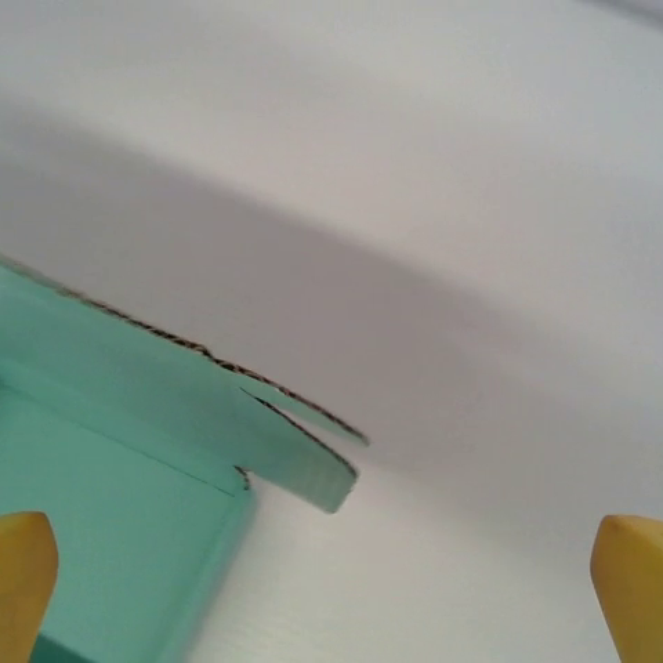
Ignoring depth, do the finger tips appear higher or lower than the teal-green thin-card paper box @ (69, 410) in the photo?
Lower.
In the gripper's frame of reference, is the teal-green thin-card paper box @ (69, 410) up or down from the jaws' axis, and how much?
0.071 m down.
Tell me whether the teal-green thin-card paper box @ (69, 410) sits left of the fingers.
Yes.
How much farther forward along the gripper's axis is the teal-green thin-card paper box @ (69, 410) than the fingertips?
0.140 m.
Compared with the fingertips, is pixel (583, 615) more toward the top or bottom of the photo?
Bottom.
